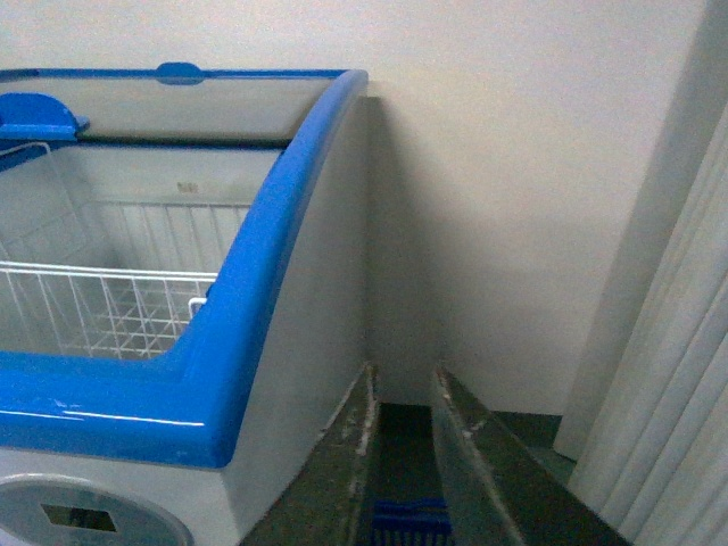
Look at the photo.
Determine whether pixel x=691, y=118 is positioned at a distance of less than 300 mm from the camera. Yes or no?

no

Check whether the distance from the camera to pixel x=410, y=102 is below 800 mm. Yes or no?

yes

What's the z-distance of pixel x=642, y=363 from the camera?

586 mm

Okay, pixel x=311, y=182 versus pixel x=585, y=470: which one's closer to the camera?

pixel x=311, y=182

